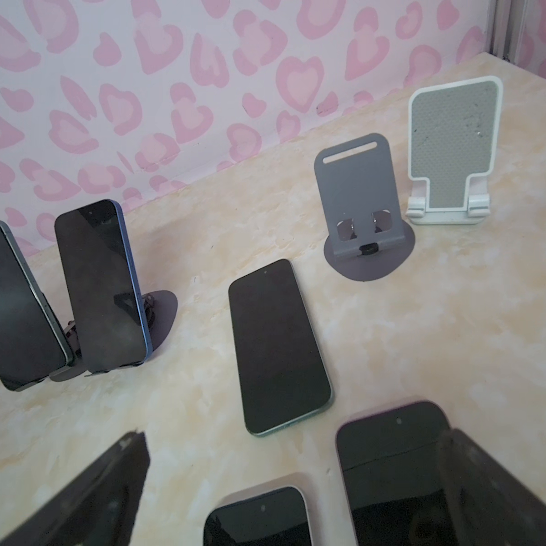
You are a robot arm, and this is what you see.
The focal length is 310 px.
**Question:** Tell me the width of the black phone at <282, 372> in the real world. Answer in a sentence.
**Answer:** My estimate is 2.7 inches.

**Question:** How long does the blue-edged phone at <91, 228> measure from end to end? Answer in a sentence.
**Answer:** I'd say 5.7 inches.

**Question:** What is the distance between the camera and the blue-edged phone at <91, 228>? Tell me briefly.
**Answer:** Looks like 11.3 inches.

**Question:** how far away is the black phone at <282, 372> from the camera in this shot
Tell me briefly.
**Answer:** Approximately 9.6 inches.

